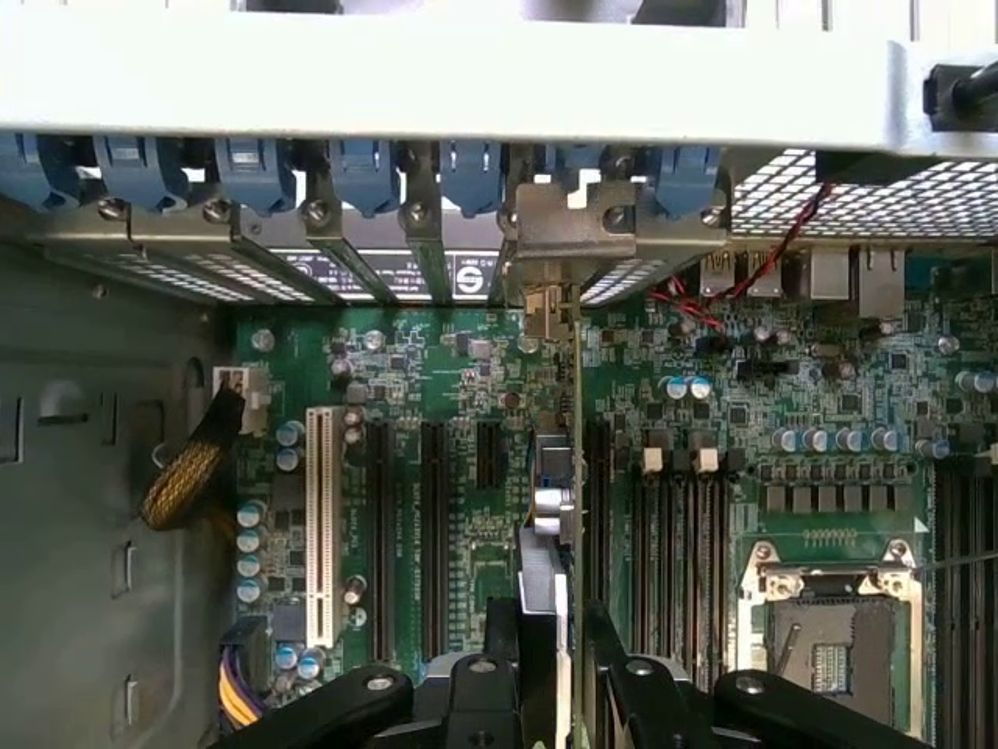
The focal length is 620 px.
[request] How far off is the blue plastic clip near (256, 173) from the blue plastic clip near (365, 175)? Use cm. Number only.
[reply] 2.0
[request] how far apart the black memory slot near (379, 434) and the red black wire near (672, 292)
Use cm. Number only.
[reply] 11.8
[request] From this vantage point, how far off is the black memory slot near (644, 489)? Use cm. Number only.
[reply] 23.4
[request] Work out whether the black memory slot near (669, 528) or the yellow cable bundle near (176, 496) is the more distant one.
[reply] black memory slot
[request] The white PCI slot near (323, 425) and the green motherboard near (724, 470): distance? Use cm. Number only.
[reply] 14.7
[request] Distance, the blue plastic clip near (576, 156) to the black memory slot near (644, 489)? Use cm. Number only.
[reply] 15.0
